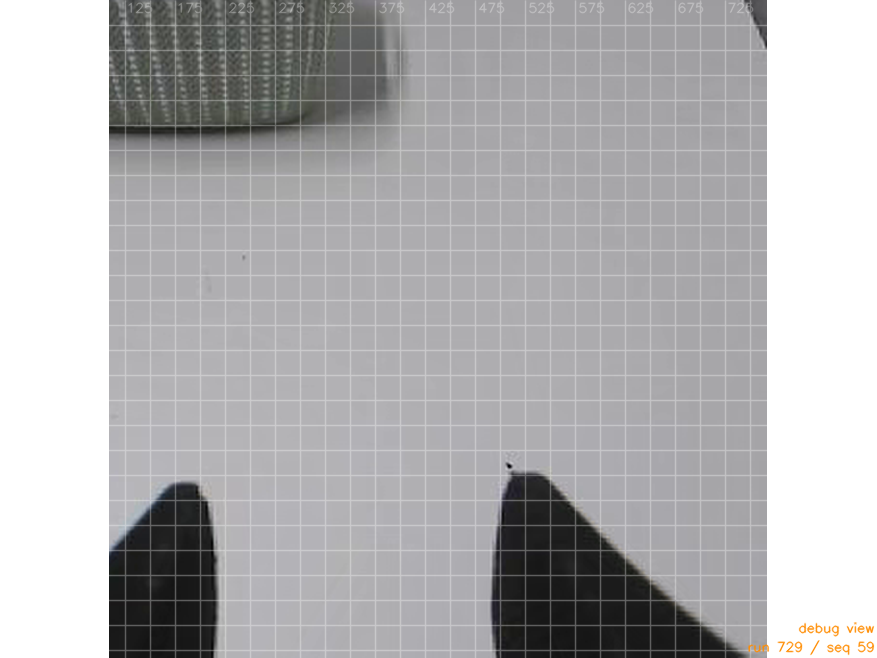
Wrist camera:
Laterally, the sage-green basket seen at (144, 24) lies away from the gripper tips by 94 millimetres left.
